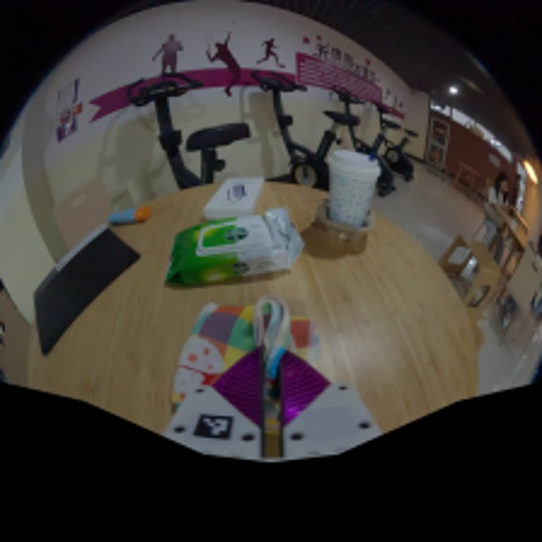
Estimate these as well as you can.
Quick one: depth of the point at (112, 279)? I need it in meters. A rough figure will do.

Close to 0.31 meters.

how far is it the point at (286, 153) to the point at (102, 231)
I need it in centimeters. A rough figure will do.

Looks like 239 centimeters.

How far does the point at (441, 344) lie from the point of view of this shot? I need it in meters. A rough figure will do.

About 0.21 meters from the camera.

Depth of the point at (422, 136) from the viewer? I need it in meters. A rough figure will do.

It's 3.85 meters away.

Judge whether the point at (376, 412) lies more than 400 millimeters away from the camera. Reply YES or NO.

NO

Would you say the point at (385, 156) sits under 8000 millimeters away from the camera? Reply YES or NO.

YES

